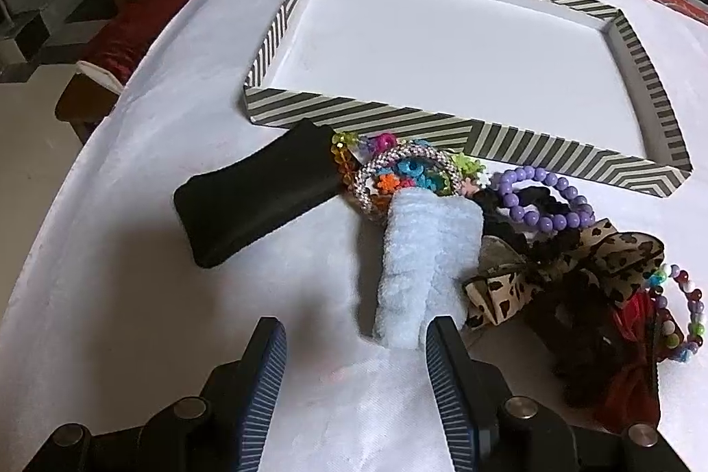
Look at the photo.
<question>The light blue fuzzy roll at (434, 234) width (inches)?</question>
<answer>1.6 inches wide.</answer>
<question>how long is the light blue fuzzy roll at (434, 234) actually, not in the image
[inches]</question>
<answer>3.0 inches or so.</answer>
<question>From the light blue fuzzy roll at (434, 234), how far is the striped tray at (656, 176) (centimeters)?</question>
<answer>Around 19.1 centimeters.</answer>
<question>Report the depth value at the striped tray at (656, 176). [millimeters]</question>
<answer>Somewhere near 252 millimeters.</answer>
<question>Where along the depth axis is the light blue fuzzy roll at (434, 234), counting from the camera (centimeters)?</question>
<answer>It's about 20.4 centimeters away.</answer>
